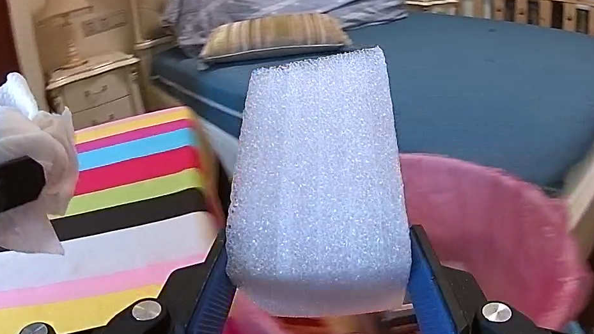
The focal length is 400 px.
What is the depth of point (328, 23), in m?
1.454
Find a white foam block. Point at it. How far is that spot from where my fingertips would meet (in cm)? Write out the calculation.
Where the fingertips would meet: at (326, 246), depth ≈ 12.9 cm
White foam block: at (317, 183), depth ≈ 10.7 cm
Ahead = object depth - fingertip depth = 10.7 - 12.9 = -2.2 cm
Right of the fingertips ≈ -0.3 cm
Down from the fingertips ≈ -2.4 cm
Distance = sqrt(ahead^2 + right^2 + down^2) = sqrt((-2.2)^2 + (-0.3)^2 + (-2.4)^2) = 3.3 cm
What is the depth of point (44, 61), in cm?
162.5
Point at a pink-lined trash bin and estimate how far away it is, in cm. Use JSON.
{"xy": [511, 228], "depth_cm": 27.5}
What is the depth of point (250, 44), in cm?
137.0
